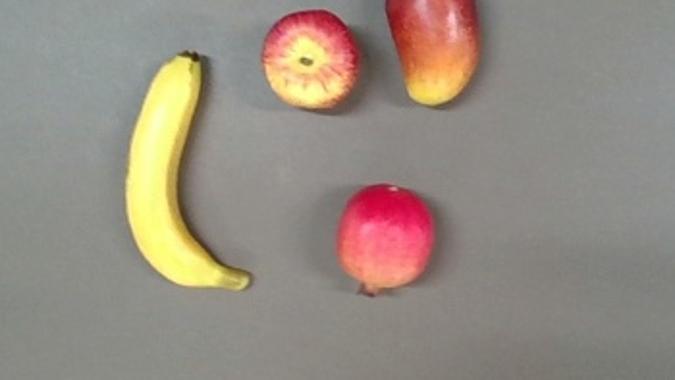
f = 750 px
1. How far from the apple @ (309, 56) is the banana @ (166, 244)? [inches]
7.4 inches.
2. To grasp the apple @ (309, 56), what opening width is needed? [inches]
2.8 inches.
